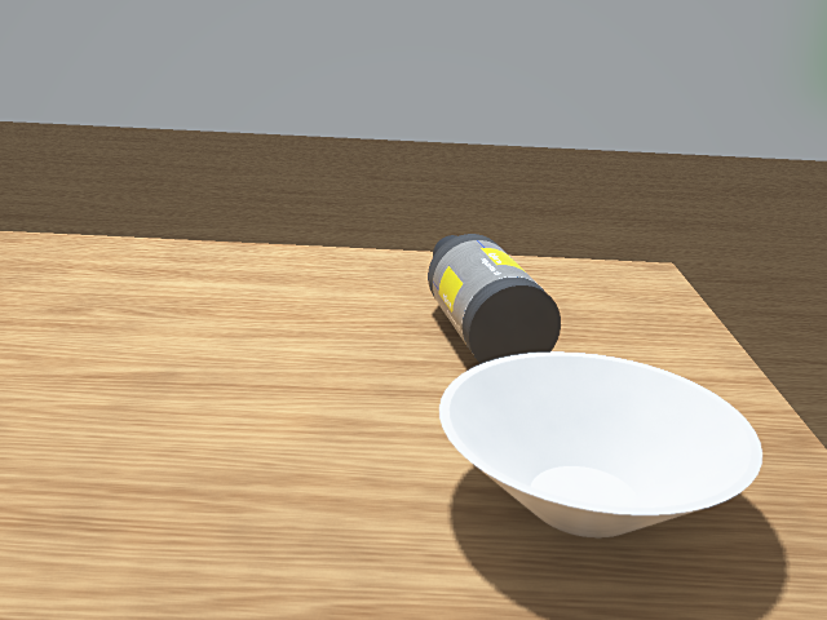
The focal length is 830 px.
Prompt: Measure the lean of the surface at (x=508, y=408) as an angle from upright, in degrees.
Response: 45

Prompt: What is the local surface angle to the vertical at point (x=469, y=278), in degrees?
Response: 47

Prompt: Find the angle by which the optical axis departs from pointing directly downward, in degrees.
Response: 68

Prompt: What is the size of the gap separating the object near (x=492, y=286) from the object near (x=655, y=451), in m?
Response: 0.065

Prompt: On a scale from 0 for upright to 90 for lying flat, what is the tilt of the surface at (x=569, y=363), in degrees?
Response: 45

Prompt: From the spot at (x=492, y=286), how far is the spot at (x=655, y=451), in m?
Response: 0.151

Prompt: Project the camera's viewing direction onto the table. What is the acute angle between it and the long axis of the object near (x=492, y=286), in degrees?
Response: 14

